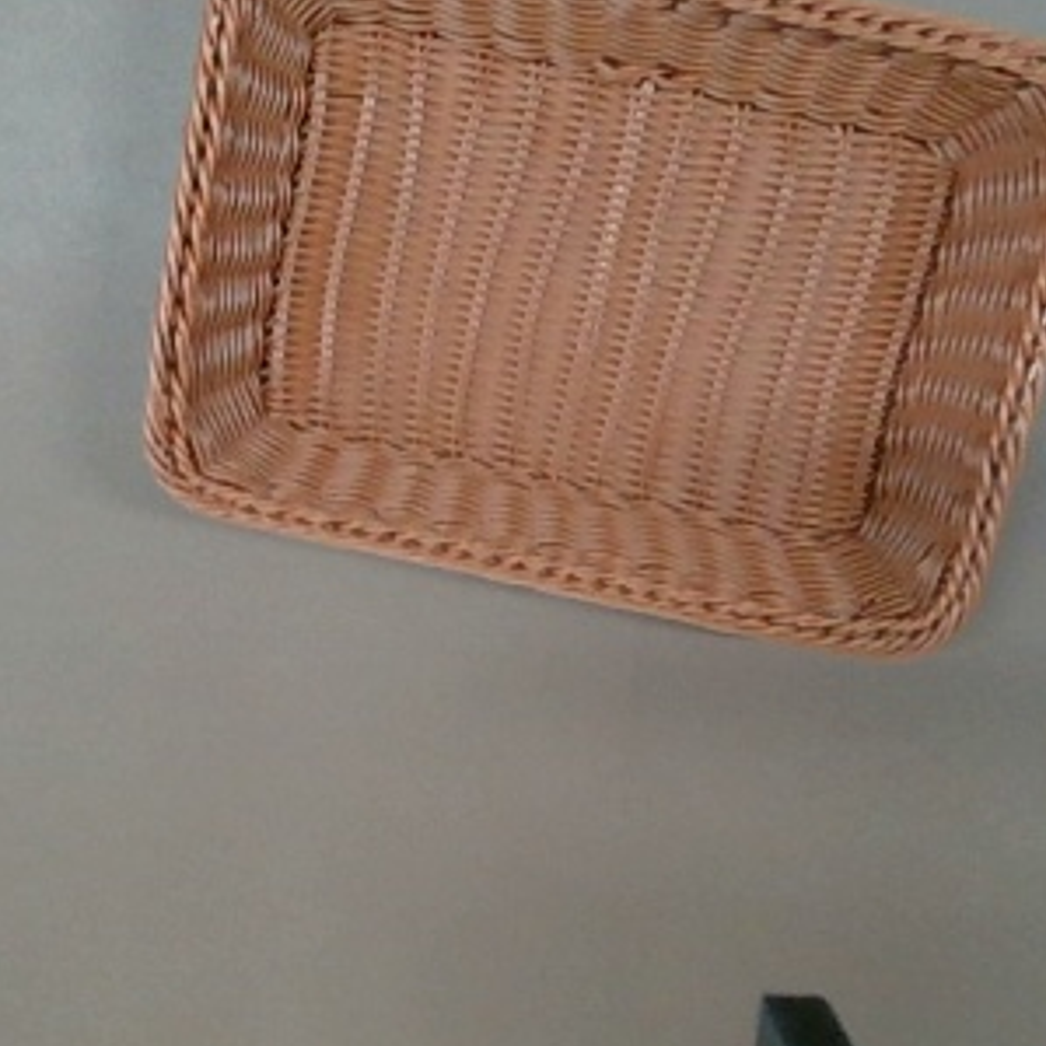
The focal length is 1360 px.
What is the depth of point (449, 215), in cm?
58.3
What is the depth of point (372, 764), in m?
0.634
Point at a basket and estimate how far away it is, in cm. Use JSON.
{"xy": [610, 271], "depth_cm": 58.6}
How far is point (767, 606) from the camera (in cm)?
56.1
